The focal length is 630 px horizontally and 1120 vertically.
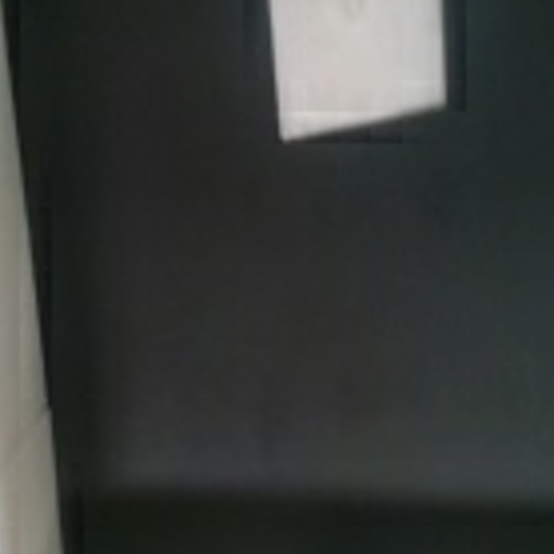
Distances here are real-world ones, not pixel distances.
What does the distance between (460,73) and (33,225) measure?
0.108 meters

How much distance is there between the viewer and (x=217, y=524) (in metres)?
0.170

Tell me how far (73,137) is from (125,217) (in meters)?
0.017

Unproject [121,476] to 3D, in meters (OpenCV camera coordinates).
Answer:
(-0.043, 0.031, 0.171)

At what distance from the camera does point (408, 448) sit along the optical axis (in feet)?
0.524

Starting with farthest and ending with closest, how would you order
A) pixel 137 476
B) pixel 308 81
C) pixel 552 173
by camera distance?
pixel 137 476 → pixel 552 173 → pixel 308 81

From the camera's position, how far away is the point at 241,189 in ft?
0.507

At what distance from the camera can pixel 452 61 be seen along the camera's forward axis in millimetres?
144

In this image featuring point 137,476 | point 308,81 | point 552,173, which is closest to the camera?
point 308,81

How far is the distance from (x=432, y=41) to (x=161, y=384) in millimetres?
87

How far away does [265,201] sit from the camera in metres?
0.154

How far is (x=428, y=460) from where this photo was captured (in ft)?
0.523

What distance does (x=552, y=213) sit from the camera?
14.7cm

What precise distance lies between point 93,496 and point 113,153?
0.181ft

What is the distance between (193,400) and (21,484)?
0.045 m

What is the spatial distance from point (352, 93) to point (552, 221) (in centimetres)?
5.7

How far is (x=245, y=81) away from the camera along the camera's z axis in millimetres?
150

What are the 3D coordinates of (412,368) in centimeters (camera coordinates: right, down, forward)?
(3.3, 1.3, 15.6)

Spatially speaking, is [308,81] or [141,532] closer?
[308,81]

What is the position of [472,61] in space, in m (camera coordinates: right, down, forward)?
(0.044, -0.027, 0.144)

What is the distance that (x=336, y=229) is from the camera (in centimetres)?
15.3

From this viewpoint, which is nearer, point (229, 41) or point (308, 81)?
point (308, 81)
